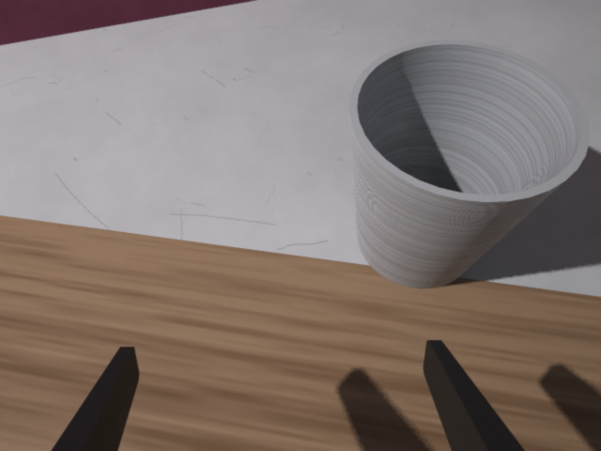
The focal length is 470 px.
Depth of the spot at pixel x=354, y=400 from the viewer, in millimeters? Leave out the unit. 207
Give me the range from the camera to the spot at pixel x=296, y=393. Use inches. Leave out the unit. 8.2
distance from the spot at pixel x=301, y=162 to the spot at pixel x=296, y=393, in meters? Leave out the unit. 0.134
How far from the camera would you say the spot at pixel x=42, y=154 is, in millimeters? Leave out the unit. 284
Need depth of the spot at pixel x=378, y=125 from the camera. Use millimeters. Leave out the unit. 219
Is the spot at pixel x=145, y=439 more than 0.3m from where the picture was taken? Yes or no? no
